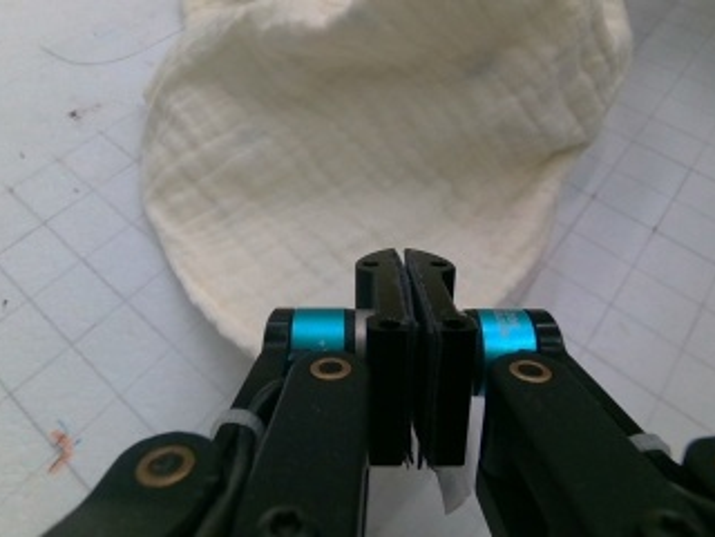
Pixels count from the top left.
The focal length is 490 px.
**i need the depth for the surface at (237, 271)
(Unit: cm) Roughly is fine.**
16

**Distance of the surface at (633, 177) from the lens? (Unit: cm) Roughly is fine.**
19

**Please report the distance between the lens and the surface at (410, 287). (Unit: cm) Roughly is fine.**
10

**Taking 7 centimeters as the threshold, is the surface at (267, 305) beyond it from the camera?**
yes

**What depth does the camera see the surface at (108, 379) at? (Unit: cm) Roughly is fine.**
14

